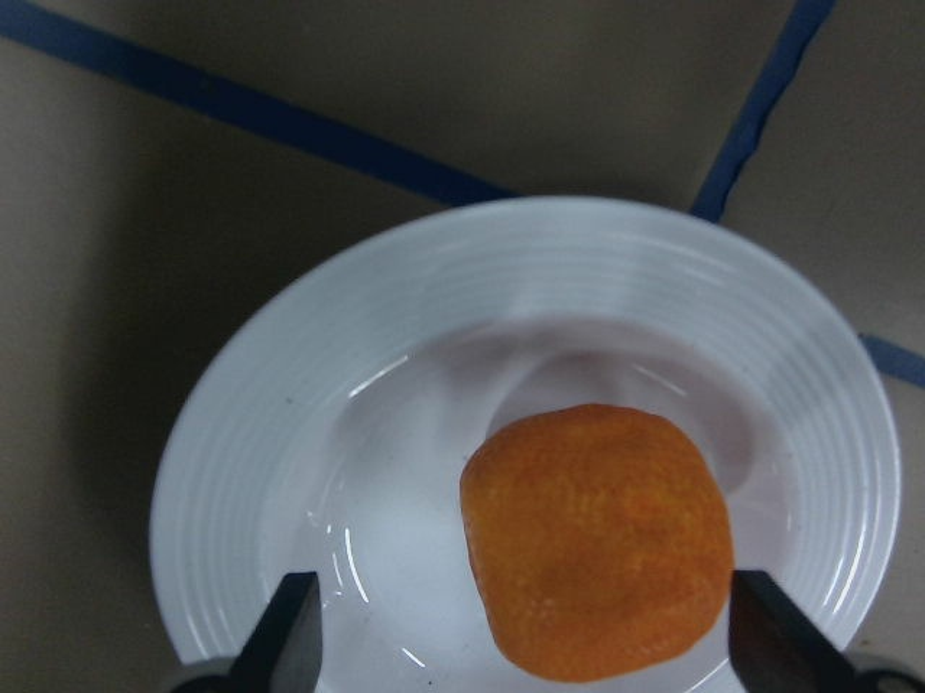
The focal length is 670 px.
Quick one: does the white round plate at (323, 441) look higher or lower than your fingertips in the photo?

higher

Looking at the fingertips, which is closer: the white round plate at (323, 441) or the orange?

the orange

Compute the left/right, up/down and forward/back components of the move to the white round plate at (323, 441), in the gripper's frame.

left: 5.1 cm, up: 3.0 cm, forward: 2.3 cm

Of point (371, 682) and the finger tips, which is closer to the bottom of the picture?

point (371, 682)

